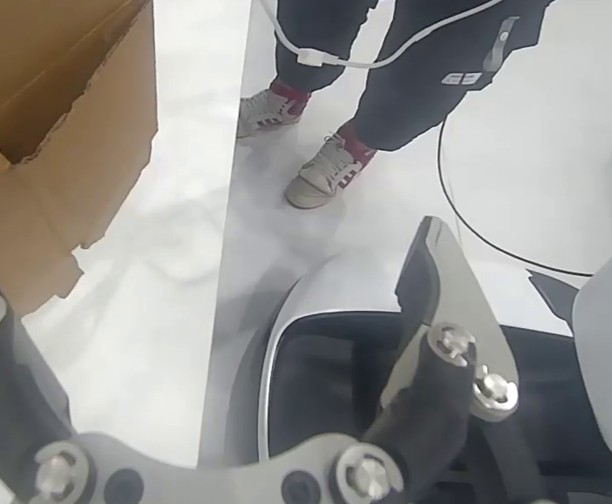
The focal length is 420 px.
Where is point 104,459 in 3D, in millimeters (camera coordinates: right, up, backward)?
(-30, -31, -60)

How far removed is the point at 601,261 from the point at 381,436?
166.8 centimetres

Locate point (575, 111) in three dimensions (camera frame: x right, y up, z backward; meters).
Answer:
(1.069, 0.561, -1.806)

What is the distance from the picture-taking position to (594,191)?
161.2 centimetres

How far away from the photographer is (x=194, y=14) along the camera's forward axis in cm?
43.7

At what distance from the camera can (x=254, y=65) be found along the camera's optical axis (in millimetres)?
1277

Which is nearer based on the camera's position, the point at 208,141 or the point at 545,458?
the point at 208,141

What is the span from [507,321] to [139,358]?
68.8cm

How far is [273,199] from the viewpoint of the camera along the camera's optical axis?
118.0 centimetres

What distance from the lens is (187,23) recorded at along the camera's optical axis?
42.8 cm

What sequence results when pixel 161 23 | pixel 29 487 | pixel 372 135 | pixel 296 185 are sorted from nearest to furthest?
pixel 29 487 → pixel 161 23 → pixel 372 135 → pixel 296 185

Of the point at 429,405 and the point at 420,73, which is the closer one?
the point at 429,405

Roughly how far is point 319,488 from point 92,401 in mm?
239

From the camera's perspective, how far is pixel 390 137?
997 millimetres

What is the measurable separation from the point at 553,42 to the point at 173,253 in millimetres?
2309

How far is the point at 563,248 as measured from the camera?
4.779 feet

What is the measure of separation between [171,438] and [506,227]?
4.500 feet

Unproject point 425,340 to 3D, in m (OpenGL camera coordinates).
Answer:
(0.023, -0.017, -0.091)

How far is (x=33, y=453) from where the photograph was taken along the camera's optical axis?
0.199ft

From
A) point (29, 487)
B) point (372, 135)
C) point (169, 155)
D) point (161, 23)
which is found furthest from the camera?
point (372, 135)

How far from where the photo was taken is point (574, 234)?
1.50 m

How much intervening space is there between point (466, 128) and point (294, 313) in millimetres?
1143

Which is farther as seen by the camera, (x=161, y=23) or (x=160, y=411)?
(x=161, y=23)
